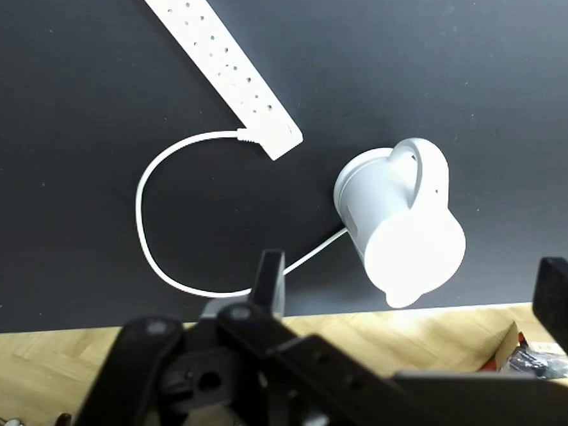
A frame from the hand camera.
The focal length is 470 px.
Query: From the camera's point of view, is the long white power strip at pixel <225, 68> or pixel <548, 293> farther away?
Result: the long white power strip at pixel <225, 68>
Query: From the camera's point of view, is pixel <391, 343> or pixel <121, 32> farther away?
Result: pixel <391, 343>
Query: From the camera's point of view, is the table at pixel <488, 113> or pixel <8, 366> farther away?
Result: pixel <8, 366>
